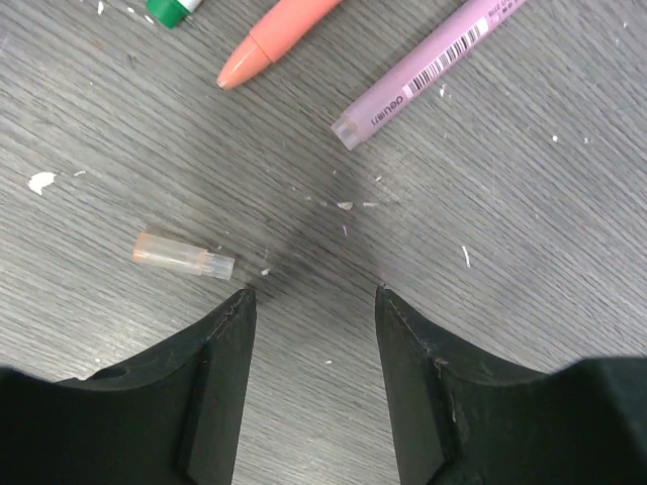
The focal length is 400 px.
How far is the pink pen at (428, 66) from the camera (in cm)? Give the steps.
Actual size ≈ 1.0 cm
Opposite edges: (414, 50), (438, 76)
Apparent size = √((438 - 414)² + (76 - 50)²) = 35 px
Depth = focal length × actual size / apparent size = 400 × 1.0 / 35 = 11.4 cm
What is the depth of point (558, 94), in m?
0.13
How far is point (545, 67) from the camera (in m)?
0.13
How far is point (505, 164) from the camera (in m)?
0.14
